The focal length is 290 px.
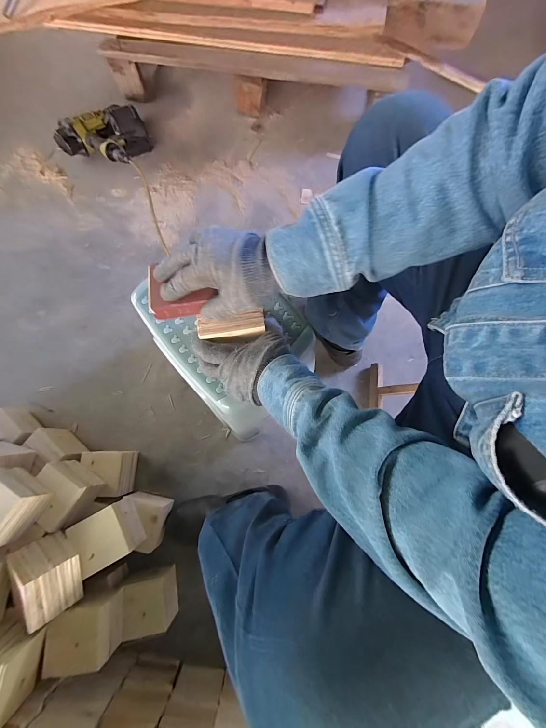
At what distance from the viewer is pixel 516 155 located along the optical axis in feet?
0.708

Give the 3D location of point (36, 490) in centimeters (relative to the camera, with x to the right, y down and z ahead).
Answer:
(-44.0, 23.6, 53.3)

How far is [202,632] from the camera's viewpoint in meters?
0.621

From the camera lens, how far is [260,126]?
1.017 meters

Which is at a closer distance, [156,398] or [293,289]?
[293,289]

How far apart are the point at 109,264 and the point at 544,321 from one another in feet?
3.290

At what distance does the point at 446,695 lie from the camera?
0.199 m

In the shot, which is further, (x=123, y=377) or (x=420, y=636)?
(x=123, y=377)

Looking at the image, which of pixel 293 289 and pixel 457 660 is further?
pixel 293 289

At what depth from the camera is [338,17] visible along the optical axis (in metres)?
0.729

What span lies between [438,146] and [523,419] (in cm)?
24.2

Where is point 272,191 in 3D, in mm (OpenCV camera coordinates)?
(-1, -566, 937)

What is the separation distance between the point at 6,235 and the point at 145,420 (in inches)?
30.68

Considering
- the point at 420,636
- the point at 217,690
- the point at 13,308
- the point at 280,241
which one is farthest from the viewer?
the point at 13,308

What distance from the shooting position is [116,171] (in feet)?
3.164

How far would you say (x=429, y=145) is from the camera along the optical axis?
0.261 m

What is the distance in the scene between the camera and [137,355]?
0.798 meters

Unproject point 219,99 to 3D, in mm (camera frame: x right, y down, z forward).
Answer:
(-195, -962, 1038)

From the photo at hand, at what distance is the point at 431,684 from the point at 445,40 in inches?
54.20

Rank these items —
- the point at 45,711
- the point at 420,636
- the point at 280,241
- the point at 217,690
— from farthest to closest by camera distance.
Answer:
1. the point at 217,690
2. the point at 45,711
3. the point at 280,241
4. the point at 420,636

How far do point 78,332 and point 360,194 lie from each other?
0.841 meters

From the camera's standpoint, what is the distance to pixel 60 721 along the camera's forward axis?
0.474 meters

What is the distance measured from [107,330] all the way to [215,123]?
83.9 centimetres
